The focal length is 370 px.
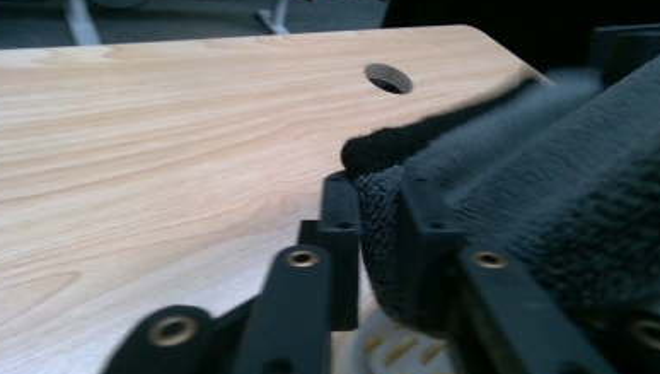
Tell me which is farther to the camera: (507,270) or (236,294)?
(236,294)

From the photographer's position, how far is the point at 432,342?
17.1cm

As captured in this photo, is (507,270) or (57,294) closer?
(507,270)

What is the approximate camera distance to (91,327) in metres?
0.150

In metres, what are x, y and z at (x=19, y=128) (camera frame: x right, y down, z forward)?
(-0.167, -0.031, 0.202)

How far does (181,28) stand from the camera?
1.432m

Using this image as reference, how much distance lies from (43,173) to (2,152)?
0.94 inches

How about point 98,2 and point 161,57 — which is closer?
point 161,57

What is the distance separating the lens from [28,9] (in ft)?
4.103

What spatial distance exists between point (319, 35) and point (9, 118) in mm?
262

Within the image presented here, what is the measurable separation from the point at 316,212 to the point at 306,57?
17.5cm

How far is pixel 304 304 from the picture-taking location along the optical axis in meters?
0.058

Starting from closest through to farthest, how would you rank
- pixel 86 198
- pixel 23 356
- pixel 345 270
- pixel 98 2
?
1. pixel 345 270
2. pixel 23 356
3. pixel 86 198
4. pixel 98 2

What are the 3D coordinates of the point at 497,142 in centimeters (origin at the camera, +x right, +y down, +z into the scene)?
(5.9, -1.6, 12.9)

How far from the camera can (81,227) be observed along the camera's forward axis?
0.575ft

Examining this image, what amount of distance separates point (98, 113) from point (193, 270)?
12.2 cm

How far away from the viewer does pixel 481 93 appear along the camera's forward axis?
0.389 metres

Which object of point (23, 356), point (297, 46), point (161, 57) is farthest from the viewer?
point (297, 46)

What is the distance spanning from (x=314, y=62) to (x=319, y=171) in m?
0.136

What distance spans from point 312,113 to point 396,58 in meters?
0.153

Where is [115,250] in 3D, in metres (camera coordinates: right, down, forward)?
(-0.099, 0.029, 0.173)

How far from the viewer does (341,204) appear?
0.088 metres

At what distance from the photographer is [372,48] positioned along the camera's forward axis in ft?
1.263
